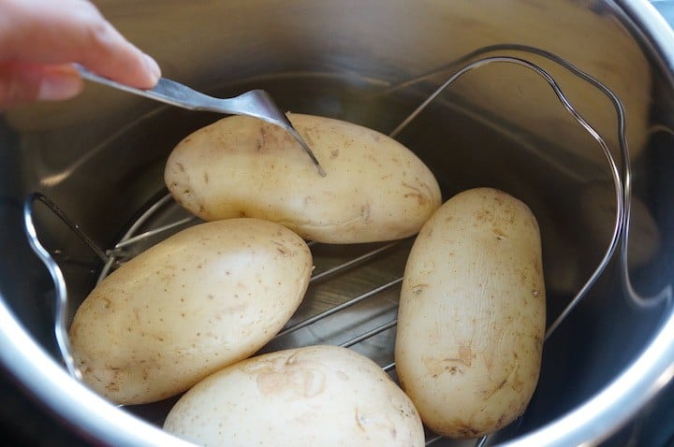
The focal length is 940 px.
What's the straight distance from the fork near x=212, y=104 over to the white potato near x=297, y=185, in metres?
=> Roughly 0.051 m in a straight line.
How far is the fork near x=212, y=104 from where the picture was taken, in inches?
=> Looks like 13.4 in.
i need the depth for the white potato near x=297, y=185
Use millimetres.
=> Its depth is about 373 mm.
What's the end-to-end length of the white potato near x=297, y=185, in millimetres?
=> It's about 110 mm long.
